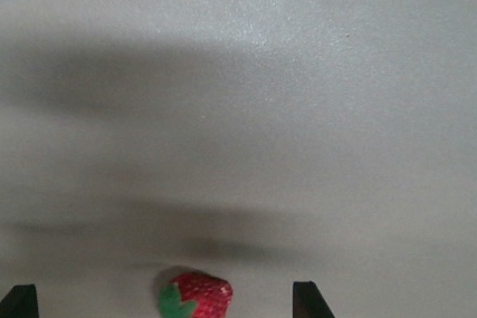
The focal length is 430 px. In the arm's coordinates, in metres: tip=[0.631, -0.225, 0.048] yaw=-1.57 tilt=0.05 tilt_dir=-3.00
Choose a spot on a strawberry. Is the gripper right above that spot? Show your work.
Strawberry: at (193, 304)
Spot straight below the gripper: (171, 237)
Error right in the image: about 0.010 m
Error up in the image: about -0.024 m
Image right, in the arm's axes = (cos(yaw), sin(yaw)) = (cos(-1.57), sin(-1.57)) = (0.001, -1.000)
Image up, in the arm's axes = (-sin(yaw), cos(yaw)) = (1.000, 0.001)
Move = error right * image right + error up * image up = 0.010 * (0.001, -1.000) + (-0.024) * (1.000, 0.001) = (-0.024, -0.010) m
Target = tip + move = (0.631, -0.225) + (-0.024, -0.010) = (0.607, -0.235) m
Length of the move = sqrt((-0.024)^2 + (-0.010)^2) = 0.026 m
Lined up (within 0.02 m)? 0.026 >= 0.02, so no
